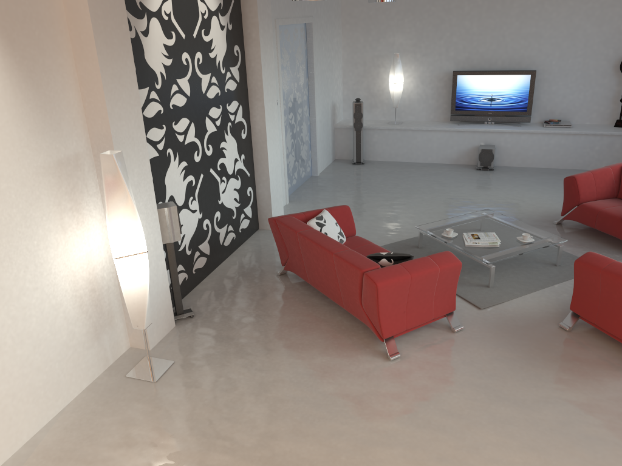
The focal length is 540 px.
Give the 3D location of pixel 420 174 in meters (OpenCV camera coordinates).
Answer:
(1.85, -0.99, 9.14)

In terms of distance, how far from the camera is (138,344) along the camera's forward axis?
460 cm

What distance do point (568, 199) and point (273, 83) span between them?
12.7ft

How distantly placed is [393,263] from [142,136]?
226 cm

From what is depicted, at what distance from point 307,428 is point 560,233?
4420 mm

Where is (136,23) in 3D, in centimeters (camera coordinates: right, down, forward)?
(-141, -169, 435)

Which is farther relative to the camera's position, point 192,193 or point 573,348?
point 192,193

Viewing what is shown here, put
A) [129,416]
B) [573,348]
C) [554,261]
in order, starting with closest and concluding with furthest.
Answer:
[129,416], [573,348], [554,261]

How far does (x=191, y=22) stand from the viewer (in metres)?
5.12

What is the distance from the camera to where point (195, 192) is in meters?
5.45

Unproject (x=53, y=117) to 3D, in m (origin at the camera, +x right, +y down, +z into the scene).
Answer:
(-1.73, -0.78, 3.61)

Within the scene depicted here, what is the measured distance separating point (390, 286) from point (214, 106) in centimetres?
285

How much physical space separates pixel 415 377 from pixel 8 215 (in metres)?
3.03

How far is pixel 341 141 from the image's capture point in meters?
10.2

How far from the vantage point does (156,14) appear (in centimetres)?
460

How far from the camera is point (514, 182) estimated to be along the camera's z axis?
8526 mm

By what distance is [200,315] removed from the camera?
16.7ft

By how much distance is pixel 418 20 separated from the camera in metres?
9.52

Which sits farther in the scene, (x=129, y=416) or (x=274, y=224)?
(x=274, y=224)

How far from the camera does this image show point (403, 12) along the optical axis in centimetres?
954

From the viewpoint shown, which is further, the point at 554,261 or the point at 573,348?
the point at 554,261

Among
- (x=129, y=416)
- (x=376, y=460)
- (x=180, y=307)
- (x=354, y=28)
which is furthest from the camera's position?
(x=354, y=28)

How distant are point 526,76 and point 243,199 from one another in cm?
559
